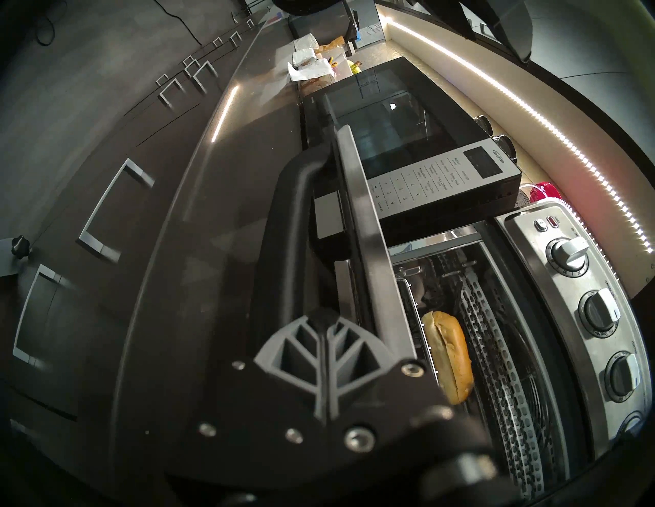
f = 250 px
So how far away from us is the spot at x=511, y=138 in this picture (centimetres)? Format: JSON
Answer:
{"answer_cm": 79.9}
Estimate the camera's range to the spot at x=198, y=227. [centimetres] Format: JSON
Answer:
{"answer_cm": 15.5}
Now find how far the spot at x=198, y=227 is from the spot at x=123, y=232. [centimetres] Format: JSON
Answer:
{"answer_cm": 9.9}
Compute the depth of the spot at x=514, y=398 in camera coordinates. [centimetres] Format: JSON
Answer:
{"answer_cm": 24.7}
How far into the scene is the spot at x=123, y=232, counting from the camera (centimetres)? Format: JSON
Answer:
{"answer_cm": 19.4}
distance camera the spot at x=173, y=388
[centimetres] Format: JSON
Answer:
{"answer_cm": 10.2}
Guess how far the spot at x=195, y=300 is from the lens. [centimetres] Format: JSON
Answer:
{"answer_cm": 13.3}
